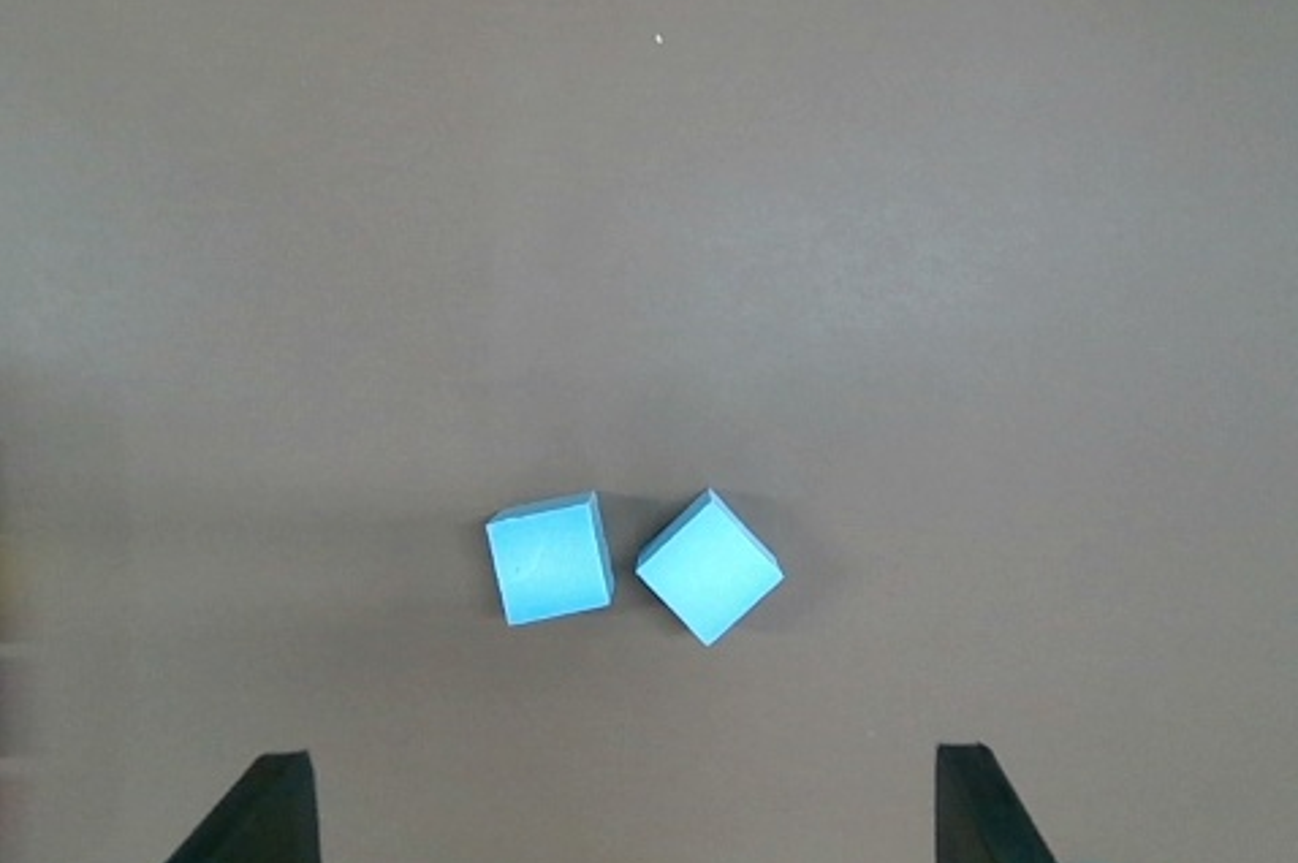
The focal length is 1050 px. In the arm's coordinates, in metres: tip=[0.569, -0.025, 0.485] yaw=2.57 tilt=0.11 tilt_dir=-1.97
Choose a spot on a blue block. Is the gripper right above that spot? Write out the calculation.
Blue block: pixel (710, 568)
Spot straight below the gripper: (686, 473)
Offset right in the picture ≈ 0.014 m
Offset up in the picture ≈ -0.051 m
Picture right, in the arm's axes = (cos(yaw), sin(yaw)) = (cos(2.57), sin(2.57)) = (-0.841, 0.541)
Picture up, in the arm's axes = (-sin(yaw), cos(yaw)) = (-0.541, -0.841)
Move = offset right · picture right + offset up · picture up = 0.014 · (-0.841, 0.541) + (-0.051) · (-0.541, -0.841) = (0.016, 0.050) m
Target = tip + move = (0.569, -0.025) + (0.016, 0.050) = (0.585, 0.025) m
Length of the move = √(0.016² + 0.050²) = 0.052 m
Lined up (within 0.02 m)? 0.052 ≥ 0.02, so no
